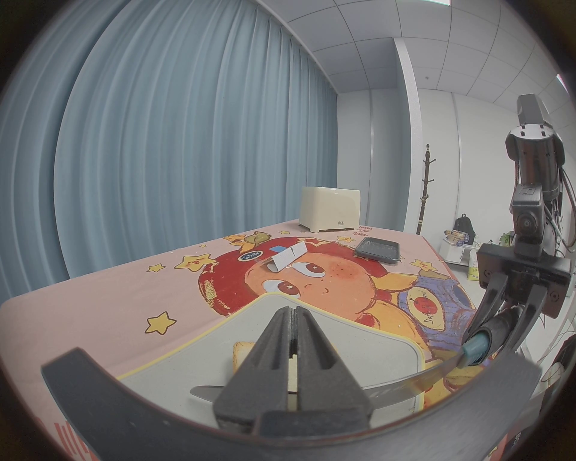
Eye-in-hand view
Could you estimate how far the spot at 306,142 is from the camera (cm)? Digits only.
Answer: 165.7
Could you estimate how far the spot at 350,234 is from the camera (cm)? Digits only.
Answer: 52.3
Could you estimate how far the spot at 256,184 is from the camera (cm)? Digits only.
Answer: 116.6
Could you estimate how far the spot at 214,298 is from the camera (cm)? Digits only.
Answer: 18.8
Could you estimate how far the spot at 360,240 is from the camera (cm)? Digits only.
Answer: 46.4
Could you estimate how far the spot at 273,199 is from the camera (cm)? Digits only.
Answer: 134.8
